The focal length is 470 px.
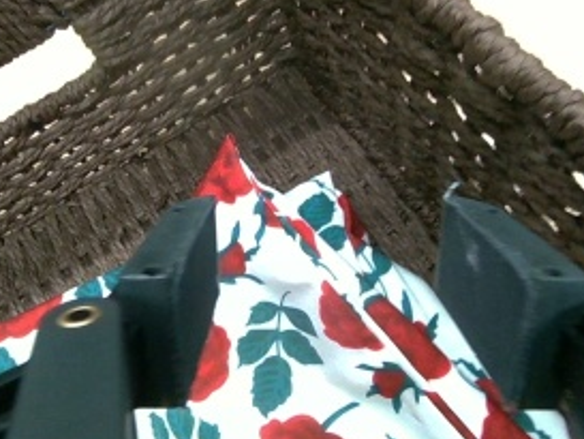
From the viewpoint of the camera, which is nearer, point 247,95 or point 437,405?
point 437,405

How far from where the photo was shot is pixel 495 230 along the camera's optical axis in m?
0.085

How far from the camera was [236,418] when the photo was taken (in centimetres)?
17.2

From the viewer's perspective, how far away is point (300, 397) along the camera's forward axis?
6.69 inches

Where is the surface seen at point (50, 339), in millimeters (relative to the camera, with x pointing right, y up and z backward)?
(-34, -17, -65)

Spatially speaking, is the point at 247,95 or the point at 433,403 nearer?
the point at 433,403

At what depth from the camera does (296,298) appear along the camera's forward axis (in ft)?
0.550

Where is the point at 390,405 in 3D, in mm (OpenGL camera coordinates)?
(33, -62, -158)

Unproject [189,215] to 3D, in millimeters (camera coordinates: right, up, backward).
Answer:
(-21, 1, -96)

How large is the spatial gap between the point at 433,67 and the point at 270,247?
0.080 m

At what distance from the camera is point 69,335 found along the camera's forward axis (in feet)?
0.216

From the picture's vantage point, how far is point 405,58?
0.139 metres

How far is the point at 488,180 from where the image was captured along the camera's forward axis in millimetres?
138

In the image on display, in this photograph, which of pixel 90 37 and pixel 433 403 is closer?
pixel 433 403

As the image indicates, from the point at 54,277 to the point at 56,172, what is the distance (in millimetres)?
53

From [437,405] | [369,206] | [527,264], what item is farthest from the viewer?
[369,206]

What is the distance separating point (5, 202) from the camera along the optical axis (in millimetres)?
224

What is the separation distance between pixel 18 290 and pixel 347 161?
18.0 centimetres

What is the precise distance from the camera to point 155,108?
0.227 m

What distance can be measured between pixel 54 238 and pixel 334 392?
0.168 meters

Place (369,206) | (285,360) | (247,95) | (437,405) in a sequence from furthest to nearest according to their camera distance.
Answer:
1. (247,95)
2. (369,206)
3. (285,360)
4. (437,405)

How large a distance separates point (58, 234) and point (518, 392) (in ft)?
0.761

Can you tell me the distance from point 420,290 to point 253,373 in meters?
0.069
